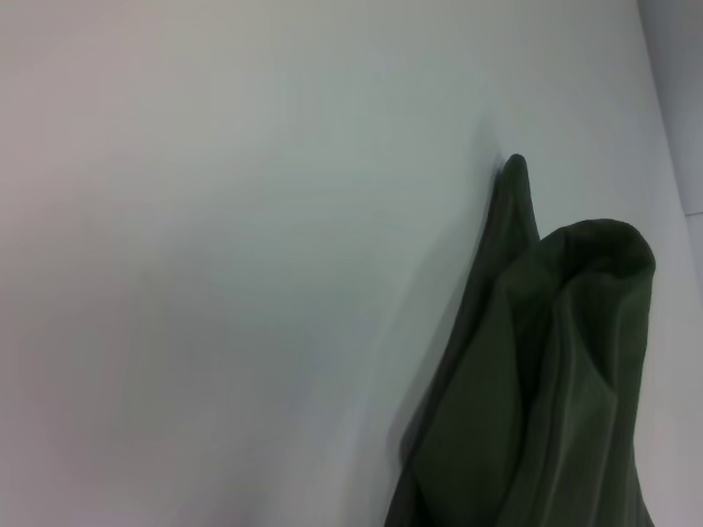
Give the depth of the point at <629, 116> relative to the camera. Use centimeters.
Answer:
66.0
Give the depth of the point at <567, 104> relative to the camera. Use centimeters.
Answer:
44.8
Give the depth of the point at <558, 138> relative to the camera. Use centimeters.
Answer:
41.7
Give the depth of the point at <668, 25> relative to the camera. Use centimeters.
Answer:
81.5
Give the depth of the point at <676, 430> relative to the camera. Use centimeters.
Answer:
66.4
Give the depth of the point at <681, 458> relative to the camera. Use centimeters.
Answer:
67.7
